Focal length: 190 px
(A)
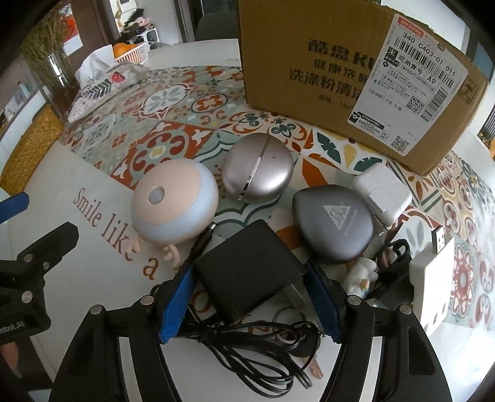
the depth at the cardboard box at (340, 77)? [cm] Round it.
12
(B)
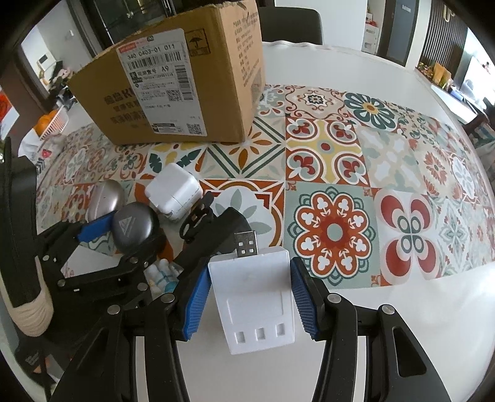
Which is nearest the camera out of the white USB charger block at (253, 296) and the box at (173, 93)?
white USB charger block
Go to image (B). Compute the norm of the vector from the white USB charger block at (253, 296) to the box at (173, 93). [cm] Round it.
18
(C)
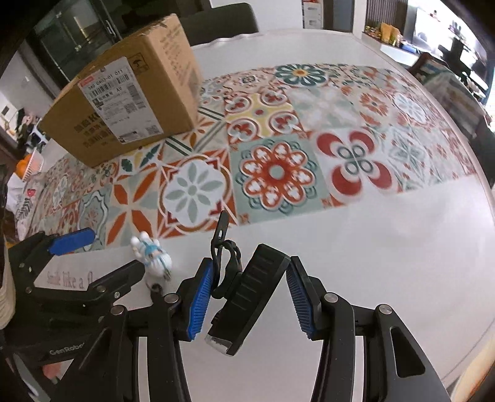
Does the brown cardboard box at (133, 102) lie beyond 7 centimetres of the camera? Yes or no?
yes
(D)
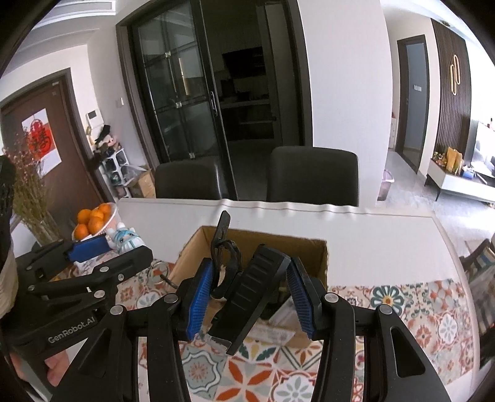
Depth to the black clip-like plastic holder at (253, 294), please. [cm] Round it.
10
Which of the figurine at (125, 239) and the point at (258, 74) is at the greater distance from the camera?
point at (258, 74)
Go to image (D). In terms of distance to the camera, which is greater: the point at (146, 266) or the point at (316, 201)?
point at (316, 201)
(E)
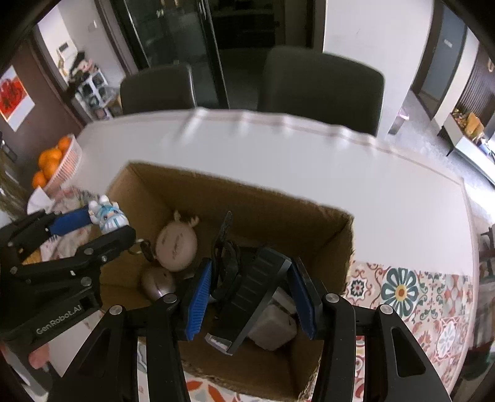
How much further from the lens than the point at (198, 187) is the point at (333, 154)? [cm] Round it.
17
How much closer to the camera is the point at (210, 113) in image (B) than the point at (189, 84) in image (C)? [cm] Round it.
4
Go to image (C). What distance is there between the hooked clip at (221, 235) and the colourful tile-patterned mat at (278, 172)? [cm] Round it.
10
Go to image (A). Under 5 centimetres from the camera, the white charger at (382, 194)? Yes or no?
no
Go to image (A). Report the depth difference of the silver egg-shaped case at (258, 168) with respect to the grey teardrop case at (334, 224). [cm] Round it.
2
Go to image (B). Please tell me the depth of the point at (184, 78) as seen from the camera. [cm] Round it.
13
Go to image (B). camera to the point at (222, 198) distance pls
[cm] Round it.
19
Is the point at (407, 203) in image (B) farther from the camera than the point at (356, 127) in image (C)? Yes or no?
no
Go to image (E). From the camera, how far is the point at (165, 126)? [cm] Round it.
44
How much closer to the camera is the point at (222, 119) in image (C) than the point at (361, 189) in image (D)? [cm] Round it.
117
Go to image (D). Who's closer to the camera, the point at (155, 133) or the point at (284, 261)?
point at (284, 261)
